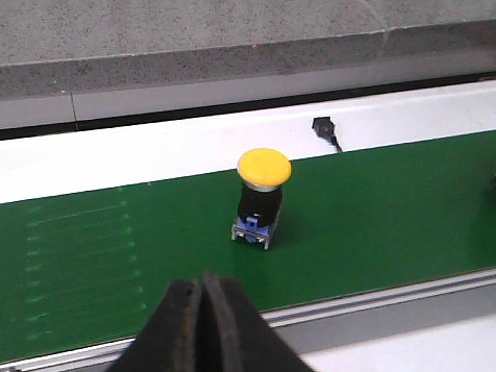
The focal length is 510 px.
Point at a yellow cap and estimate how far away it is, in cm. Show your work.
Position in the image: (262, 166)
Edges: (238, 167), (291, 167)
Size in the image = 291 - 238 = 53 px
True size ≈ 3.5 cm
Distance = focal length · true size / size in the image = 510 · 3.5 / 53 = 33.7 cm
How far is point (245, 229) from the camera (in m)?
0.382
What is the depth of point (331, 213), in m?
0.422
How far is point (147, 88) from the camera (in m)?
0.595
